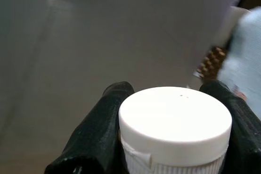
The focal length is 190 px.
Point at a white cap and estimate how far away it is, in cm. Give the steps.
Position in the image: (175, 122)
Opposite edges: (120, 139), (229, 139)
Apparent span = 229 - 120 = 109 px
Physical span ~ 3.4 cm
Depth = focal length * physical span / apparent span = 190 * 3.4 / 109 = 5.9 cm
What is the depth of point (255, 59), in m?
0.71
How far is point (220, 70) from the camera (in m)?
0.73
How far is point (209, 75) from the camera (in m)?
0.85
